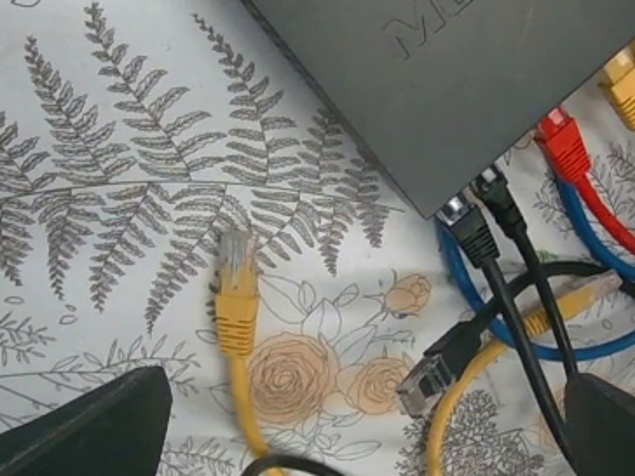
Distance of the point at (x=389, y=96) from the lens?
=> 0.206 meters.
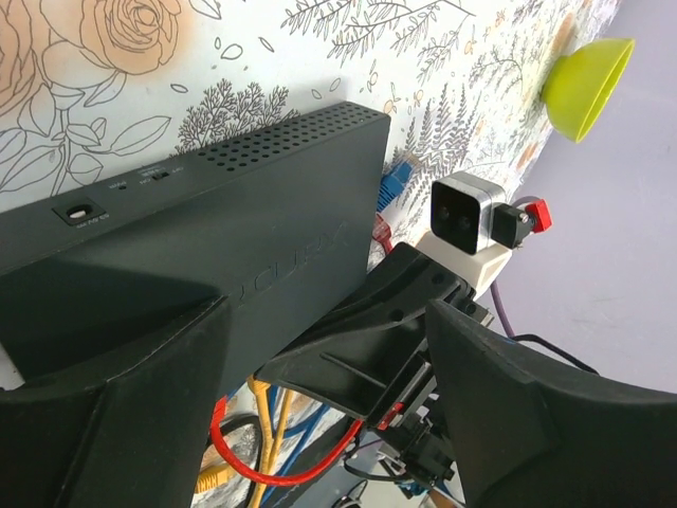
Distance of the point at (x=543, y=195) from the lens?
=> 0.698 meters.
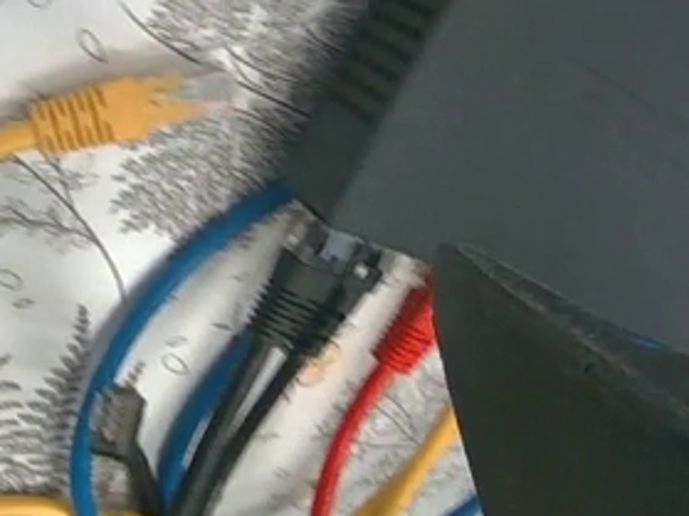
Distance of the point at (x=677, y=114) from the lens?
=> 0.247 meters.
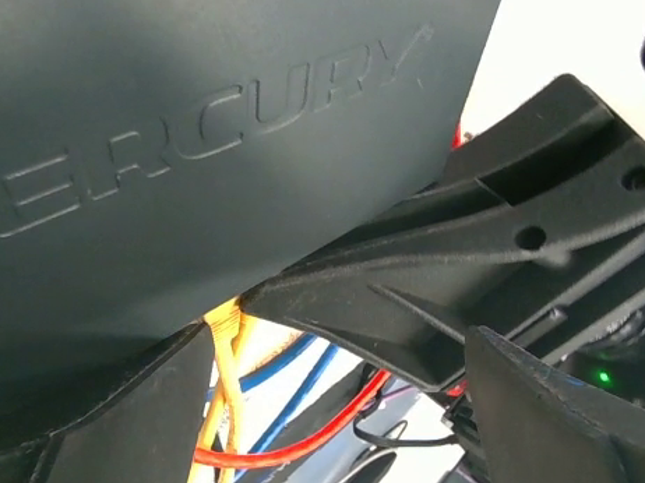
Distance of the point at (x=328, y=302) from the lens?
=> 0.159 meters.
